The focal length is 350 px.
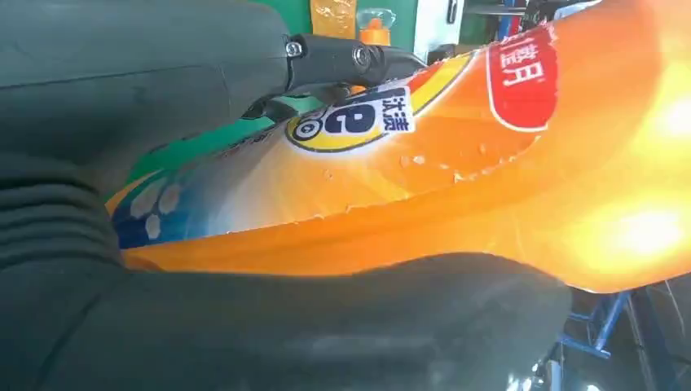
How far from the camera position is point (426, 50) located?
38.53 inches

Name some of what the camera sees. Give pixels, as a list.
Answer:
- bottle (456, 187)
